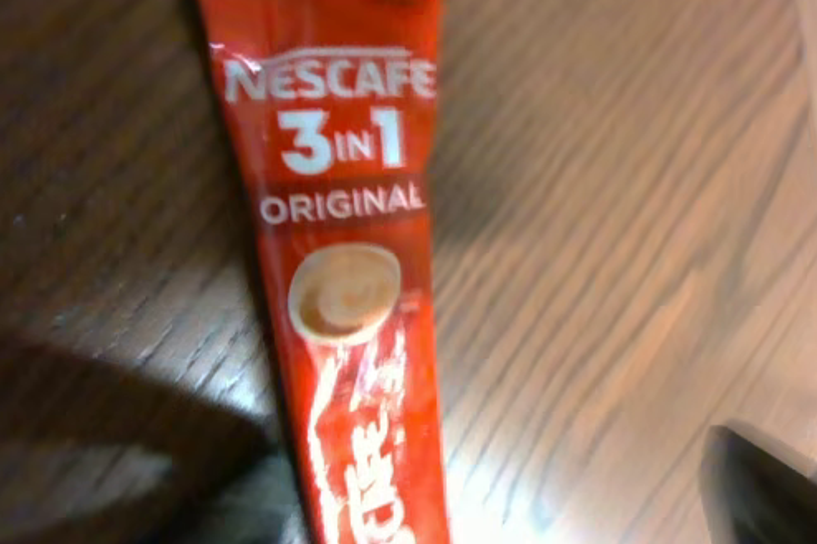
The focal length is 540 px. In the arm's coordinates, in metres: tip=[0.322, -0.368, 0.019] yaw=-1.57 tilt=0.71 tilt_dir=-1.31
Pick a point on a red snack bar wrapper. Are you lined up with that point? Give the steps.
Red snack bar wrapper: pixel (321, 52)
Spot straight below the gripper: (430, 440)
Error right in the picture ≈ -0.019 m
Error up in the picture ≈ 0.070 m
Picture right, in the arm's axes = (cos(yaw), sin(yaw)) = (cos(-1.57), sin(-1.57)) = (0.001, -1.000)
Picture up, in the arm's axes = (-sin(yaw), cos(yaw)) = (1.000, 0.001)
Move = error right · picture right + error up · picture up = -0.019 · (0.001, -1.000) + 0.070 · (1.000, 0.001) = (0.070, 0.019) m
New position = tip + move = (0.322, -0.368) + (0.070, 0.019) = (0.392, -0.349) m
Distance to move = √(0.070² + 0.019²) = 0.073 m
Lined up (within 0.02 m)? 0.073 ≥ 0.02, so no
